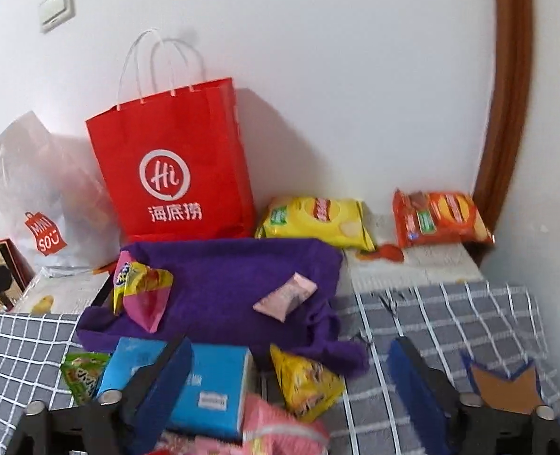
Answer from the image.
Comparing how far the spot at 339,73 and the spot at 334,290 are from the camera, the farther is the spot at 339,73.
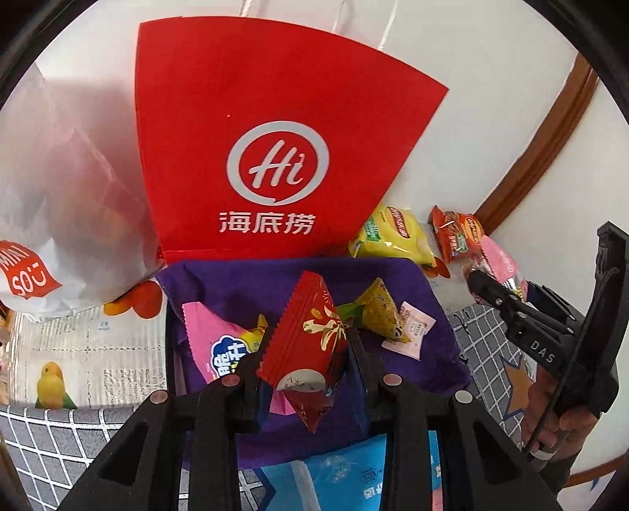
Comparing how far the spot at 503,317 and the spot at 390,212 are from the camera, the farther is the spot at 390,212.
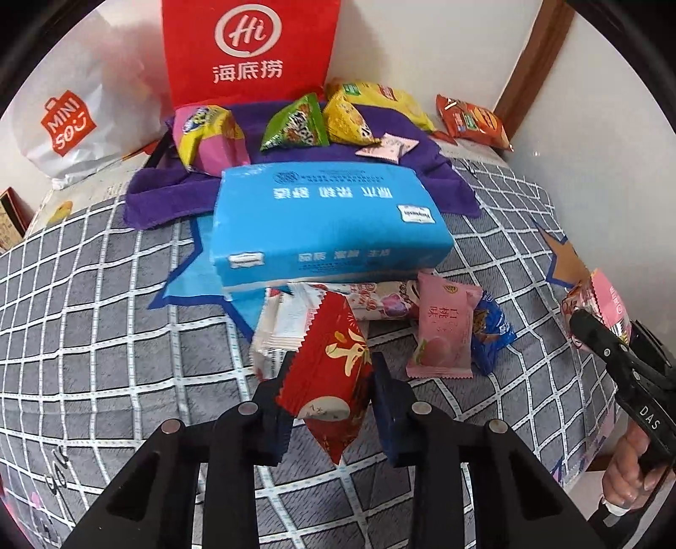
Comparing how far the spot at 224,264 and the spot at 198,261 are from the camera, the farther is the spot at 198,261.
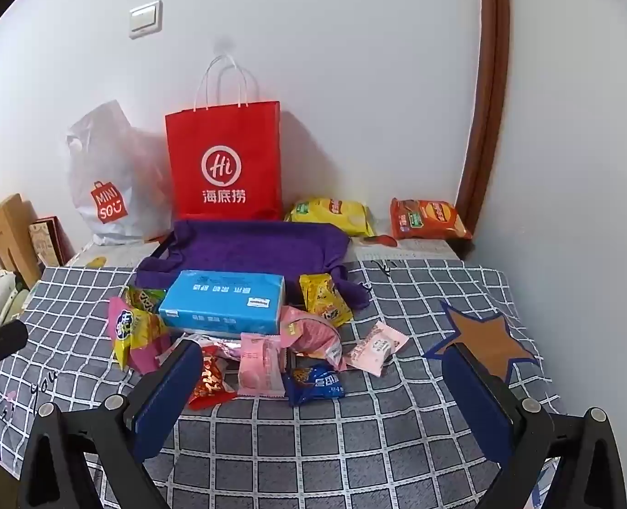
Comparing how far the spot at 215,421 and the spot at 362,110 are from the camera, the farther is the spot at 362,110.
